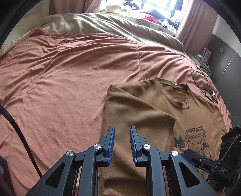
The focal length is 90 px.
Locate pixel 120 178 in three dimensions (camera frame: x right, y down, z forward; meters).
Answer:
(0.000, 0.132, 0.126)

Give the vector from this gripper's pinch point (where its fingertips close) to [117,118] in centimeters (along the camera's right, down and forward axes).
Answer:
(-0.8, -0.5, 7.1)

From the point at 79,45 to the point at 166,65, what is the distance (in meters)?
0.425

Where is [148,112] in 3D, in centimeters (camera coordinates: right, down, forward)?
(6.8, 2.1, 22.5)

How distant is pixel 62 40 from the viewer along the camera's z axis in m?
0.362

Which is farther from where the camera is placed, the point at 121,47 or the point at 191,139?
the point at 121,47

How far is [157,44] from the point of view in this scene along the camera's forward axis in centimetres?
59.1

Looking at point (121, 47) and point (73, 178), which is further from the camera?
point (121, 47)

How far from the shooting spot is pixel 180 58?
502 millimetres

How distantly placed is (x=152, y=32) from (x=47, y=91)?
895 mm

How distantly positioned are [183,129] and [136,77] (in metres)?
0.228

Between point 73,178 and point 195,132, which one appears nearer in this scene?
point 73,178

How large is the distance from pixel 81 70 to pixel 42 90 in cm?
15.3

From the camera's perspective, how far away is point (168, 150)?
17.7 cm

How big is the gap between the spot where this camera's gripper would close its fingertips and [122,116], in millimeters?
77

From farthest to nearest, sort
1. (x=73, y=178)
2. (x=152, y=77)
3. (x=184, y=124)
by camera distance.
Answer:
(x=152, y=77) > (x=184, y=124) > (x=73, y=178)

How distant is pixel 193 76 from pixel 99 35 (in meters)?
0.615

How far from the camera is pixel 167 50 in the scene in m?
0.510

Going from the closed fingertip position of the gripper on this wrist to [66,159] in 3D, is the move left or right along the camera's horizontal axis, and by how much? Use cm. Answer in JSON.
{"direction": "left", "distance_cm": 4.3}

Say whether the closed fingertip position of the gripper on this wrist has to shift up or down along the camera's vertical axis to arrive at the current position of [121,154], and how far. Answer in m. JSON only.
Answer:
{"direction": "down", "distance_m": 0.059}

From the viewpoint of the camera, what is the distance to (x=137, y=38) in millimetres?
546

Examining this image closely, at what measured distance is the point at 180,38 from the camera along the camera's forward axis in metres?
0.879

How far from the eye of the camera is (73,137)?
0.544ft

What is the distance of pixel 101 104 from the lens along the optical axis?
22.9 centimetres

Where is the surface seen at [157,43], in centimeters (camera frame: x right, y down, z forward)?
(31.2, -52.5, 62.0)

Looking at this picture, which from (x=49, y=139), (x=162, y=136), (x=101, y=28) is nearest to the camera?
(x=49, y=139)

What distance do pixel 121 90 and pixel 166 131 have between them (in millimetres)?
159
